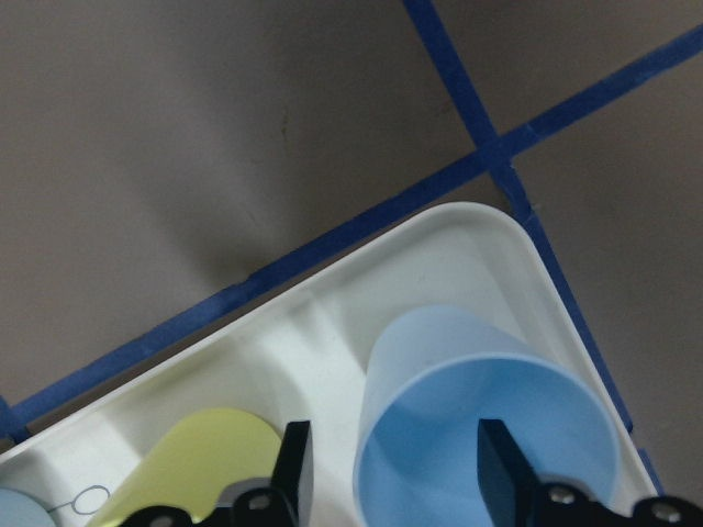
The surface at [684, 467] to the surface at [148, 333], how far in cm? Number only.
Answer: 26.0
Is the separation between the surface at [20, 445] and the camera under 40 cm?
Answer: yes
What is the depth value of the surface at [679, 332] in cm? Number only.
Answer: 23.1
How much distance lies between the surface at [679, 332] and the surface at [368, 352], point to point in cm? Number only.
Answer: 14.2
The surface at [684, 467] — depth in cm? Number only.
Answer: 24.6
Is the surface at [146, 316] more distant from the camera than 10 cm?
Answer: yes
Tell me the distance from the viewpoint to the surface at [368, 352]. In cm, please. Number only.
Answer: 22.2
